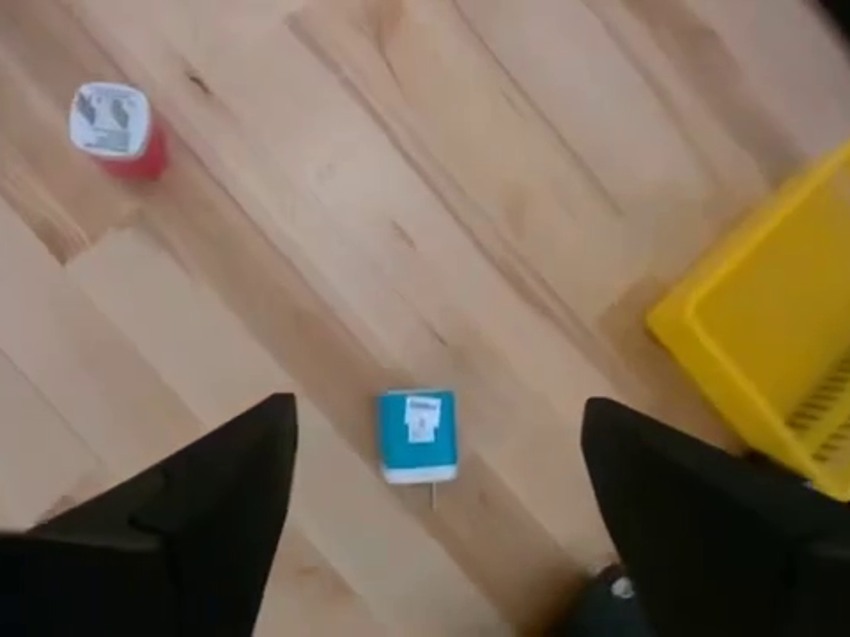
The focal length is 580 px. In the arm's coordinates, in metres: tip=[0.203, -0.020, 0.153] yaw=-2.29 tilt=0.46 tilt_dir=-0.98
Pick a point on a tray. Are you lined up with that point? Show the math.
Tray: pixel (813, 337)
Spot straight below the gripper: (366, 389)
Gap right in the picture ~ 0.246 m
Gap up in the picture ~ 0.028 m
Picture right, in the arm's axes = (cos(yaw), sin(yaw)) = (cos(-2.29), sin(-2.29)) = (-0.659, -0.752)
Picture up, in the arm's axes = (-sin(yaw), cos(yaw)) = (0.752, -0.659)
Move = gap right * picture right + gap up * picture up = 0.246 * (-0.659, -0.752) + 0.028 * (0.752, -0.659) = (-0.141, -0.203) m
Goal = tip + move = (0.203, -0.020) + (-0.141, -0.203) = (0.062, -0.223) m
Distance to move = sqrt((-0.141)**2 + (-0.203)**2) = 0.247 m
Lined up (within 0.02 m)? 0.247 >= 0.02, so no
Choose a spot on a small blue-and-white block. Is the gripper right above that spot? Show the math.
Small blue-and-white block: pixel (417, 439)
Spot straight below the gripper: (366, 389)
Gap right in the picture ~ 0.019 m
Gap up in the picture ~ -0.020 m
Picture right, in the arm's axes = (cos(yaw), sin(yaw)) = (cos(-2.29), sin(-2.29)) = (-0.659, -0.752)
Picture up, in the arm's axes = (-sin(yaw), cos(yaw)) = (0.752, -0.659)
Move = gap right * picture right + gap up * picture up = 0.019 * (-0.659, -0.752) + (-0.020) * (0.752, -0.659) = (-0.028, -0.001) m
Goal = tip + move = (0.203, -0.020) + (-0.028, -0.001) = (0.175, -0.021) m
Distance to move = sqrt((-0.028)**2 + (-0.001)**2) = 0.028 m
Lined up (within 0.02 m)? 0.028 >= 0.02, so no
